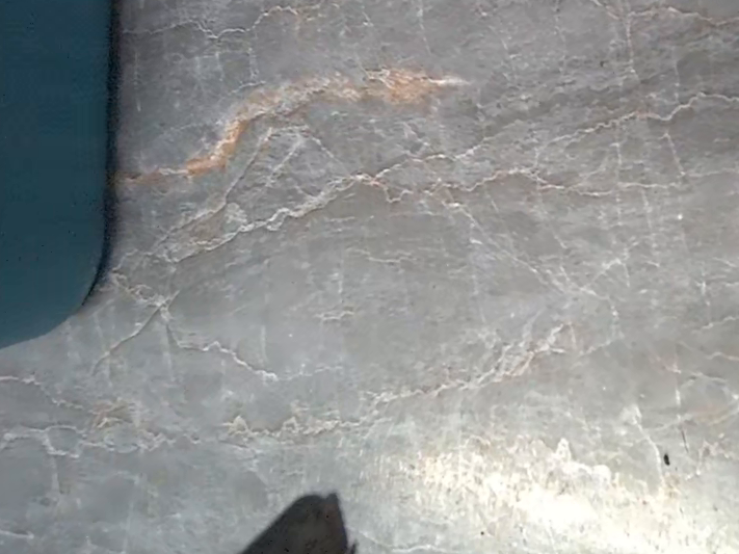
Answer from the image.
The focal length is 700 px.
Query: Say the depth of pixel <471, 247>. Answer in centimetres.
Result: 23.1
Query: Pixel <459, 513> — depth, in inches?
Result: 9.6
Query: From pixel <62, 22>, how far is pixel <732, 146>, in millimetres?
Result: 240
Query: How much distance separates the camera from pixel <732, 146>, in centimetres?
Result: 17.7
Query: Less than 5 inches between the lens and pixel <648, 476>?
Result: no
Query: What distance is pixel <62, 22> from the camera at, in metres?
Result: 0.289
